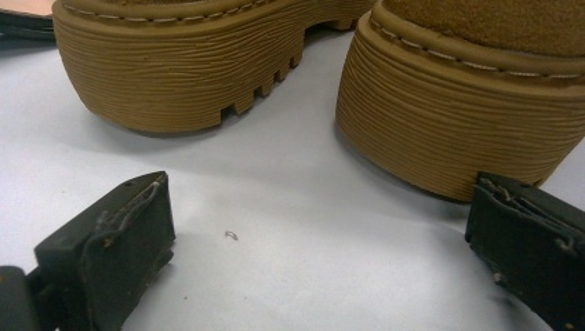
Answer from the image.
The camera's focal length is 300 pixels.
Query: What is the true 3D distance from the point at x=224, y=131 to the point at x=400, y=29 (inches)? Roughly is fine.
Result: 3 in
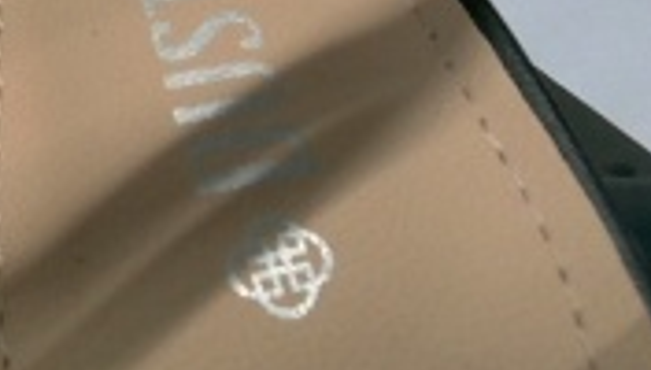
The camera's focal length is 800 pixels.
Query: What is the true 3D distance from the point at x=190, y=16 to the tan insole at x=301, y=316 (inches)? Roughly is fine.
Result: 1 in
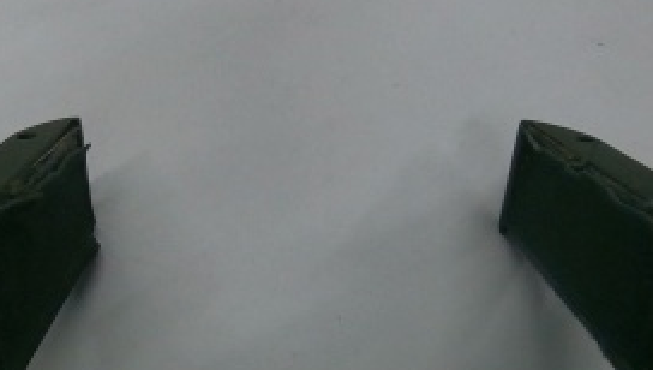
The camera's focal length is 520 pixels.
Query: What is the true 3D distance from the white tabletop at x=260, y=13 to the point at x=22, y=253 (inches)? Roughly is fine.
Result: 3 in
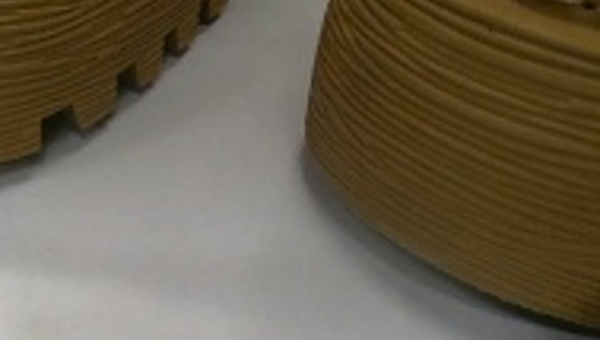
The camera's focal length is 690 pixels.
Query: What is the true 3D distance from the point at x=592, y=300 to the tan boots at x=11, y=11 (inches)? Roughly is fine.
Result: 4 in
